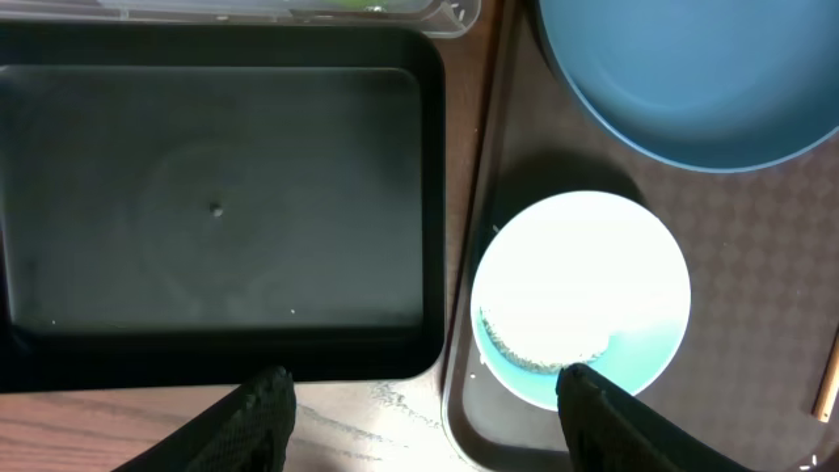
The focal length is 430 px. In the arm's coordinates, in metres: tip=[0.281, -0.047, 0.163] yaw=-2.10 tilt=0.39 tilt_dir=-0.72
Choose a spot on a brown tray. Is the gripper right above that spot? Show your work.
Brown tray: pixel (753, 222)
Spot straight below the gripper: (399, 271)
Offset right in the picture: about 0.233 m
Offset up in the picture: about 0.034 m
Picture right, in the arm's axes = (cos(yaw), sin(yaw)) = (cos(-2.10), sin(-2.10)) = (-0.505, -0.863)
Picture up, in the arm's axes = (-sin(yaw), cos(yaw)) = (0.863, -0.505)
Move = offset right * picture right + offset up * picture up = 0.233 * (-0.505, -0.863) + 0.034 * (0.863, -0.505) = (-0.088, -0.218) m
New position = tip + move = (0.281, -0.047) + (-0.088, -0.218) = (0.193, -0.265) m
Distance to move = sqrt((-0.088)^2 + (-0.218)^2) = 0.235 m
Lined up (within 0.02 m)? 0.235 >= 0.02, so no
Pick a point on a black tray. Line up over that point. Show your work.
Black tray: pixel (223, 157)
Spot straight below the gripper: (399, 271)
Offset right in the picture: about -0.106 m
Offset up in the picture: about 0.069 m
Picture right, in the arm's axes = (cos(yaw), sin(yaw)) = (cos(-2.10), sin(-2.10)) = (-0.505, -0.863)
Picture up, in the arm's axes = (-sin(yaw), cos(yaw)) = (0.863, -0.505)
Move = offset right * picture right + offset up * picture up = -0.106 * (-0.505, -0.863) + 0.069 * (0.863, -0.505) = (0.113, 0.057) m
New position = tip + move = (0.281, -0.047) + (0.113, 0.057) = (0.394, 0.010) m
Distance to move = sqrt(0.113^2 + 0.057^2) = 0.127 m
Lined up before moving (within 0.02 m)? 0.127 >= 0.02, so no
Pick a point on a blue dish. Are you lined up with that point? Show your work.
Blue dish: pixel (703, 76)
Spot straight below the gripper: (399, 271)
Offset right in the picture: about 0.189 m
Offset up in the picture: about 0.125 m
Picture right, in the arm's axes = (cos(yaw), sin(yaw)) = (cos(-2.10), sin(-2.10)) = (-0.505, -0.863)
Picture up, in the arm's axes = (-sin(yaw), cos(yaw)) = (0.863, -0.505)
Move = offset right * picture right + offset up * picture up = 0.189 * (-0.505, -0.863) + 0.125 * (0.863, -0.505) = (0.012, -0.226) m
New position = tip + move = (0.281, -0.047) + (0.012, -0.226) = (0.293, -0.273) m
Distance to move = sqrt(0.012^2 + (-0.226)^2) = 0.226 m
Lined up (within 0.02 m)? 0.226 >= 0.02, so no
